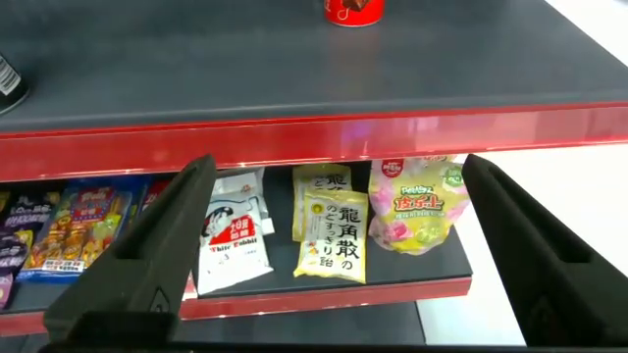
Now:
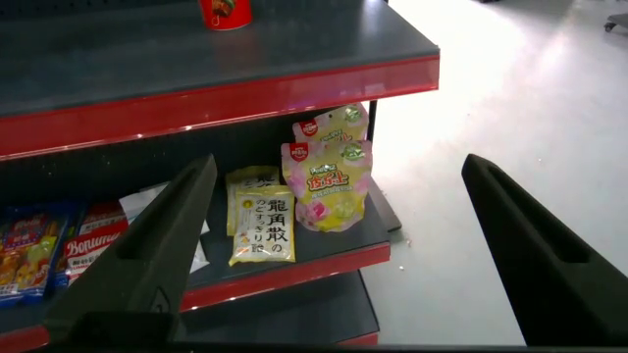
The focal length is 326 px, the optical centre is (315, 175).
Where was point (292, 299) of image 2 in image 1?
hidden
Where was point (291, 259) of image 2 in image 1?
[361, 279]
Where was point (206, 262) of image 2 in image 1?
[270, 268]
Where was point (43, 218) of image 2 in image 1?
[109, 192]
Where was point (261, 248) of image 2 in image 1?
[330, 263]
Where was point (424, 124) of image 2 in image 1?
hidden
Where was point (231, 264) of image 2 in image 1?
[296, 275]
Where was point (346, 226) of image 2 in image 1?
[424, 251]
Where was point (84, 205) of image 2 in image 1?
[148, 183]
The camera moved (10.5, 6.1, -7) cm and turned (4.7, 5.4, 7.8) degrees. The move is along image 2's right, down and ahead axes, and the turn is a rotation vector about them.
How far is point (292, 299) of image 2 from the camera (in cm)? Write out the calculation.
Same point in image 1: hidden, so can't triangulate
Estimated depth ≈ 101.8 cm
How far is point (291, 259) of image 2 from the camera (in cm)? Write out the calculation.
Same point in image 1: (361, 279)
Lens distortion: small
With the camera's turn undone = (361, 279) rotated by (-4.7, -5.4, -7.8) degrees = (347, 303)
Disparity in x = 347 − 291 = 56 px
Pixels from centre = 347 − 315 = 32 px
Depth = (focal length × move right − pixels from centre × move ahead) / disparity = (326 × 10.5 − 32 × (-7)) / 56 = (3423 − (-224)) / 56 = 3647 / 56 = 65.1 cm
